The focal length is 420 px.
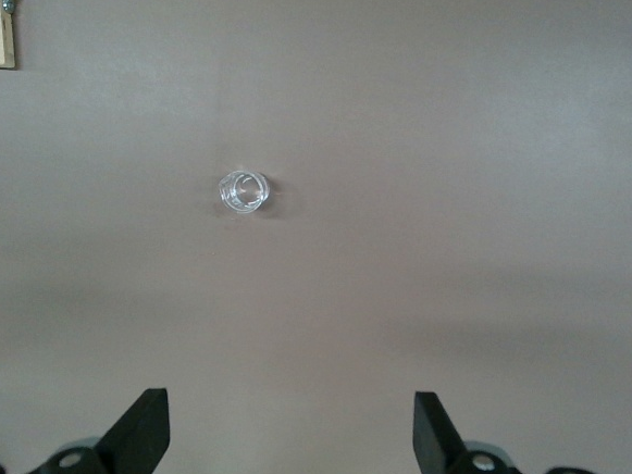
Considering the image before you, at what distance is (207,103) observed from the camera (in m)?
0.518

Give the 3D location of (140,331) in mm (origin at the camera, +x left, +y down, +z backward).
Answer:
(240, 129, -576)

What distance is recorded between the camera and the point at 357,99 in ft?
1.668

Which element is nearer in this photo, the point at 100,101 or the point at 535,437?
the point at 100,101

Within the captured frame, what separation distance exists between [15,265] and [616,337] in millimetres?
810

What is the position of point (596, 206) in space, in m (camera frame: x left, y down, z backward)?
(-0.350, -0.039, -0.516)

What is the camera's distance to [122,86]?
519 millimetres

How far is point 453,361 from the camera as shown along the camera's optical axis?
0.562 meters

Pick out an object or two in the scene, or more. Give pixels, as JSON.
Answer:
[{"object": "tiny clear glass cup", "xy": [242, 192]}]

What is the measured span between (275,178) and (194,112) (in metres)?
0.128

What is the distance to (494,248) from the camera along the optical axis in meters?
0.532

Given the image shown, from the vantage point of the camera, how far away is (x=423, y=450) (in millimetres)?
136

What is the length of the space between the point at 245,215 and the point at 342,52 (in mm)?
229

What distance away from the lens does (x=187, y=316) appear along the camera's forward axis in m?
0.569

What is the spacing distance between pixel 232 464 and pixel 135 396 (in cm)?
17.2

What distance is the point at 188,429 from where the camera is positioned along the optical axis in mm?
600

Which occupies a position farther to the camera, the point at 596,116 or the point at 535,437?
the point at 535,437
